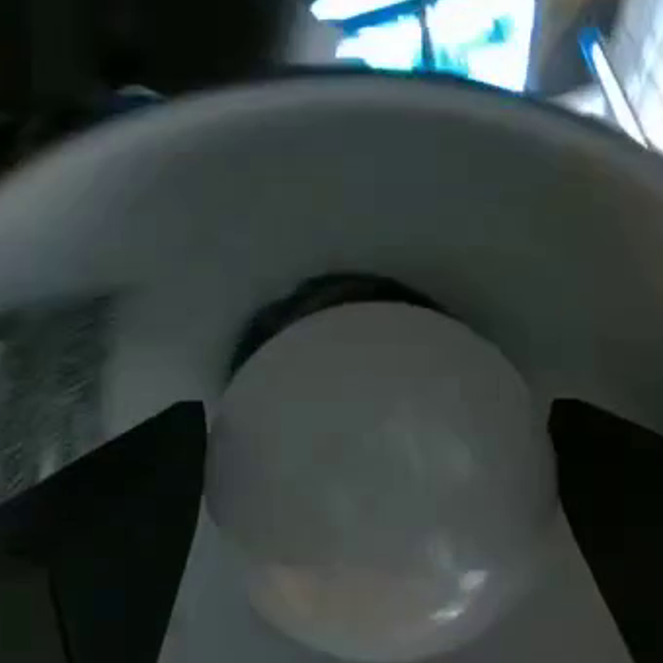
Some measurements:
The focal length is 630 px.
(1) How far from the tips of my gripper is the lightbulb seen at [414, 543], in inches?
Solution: 0.8 in away.
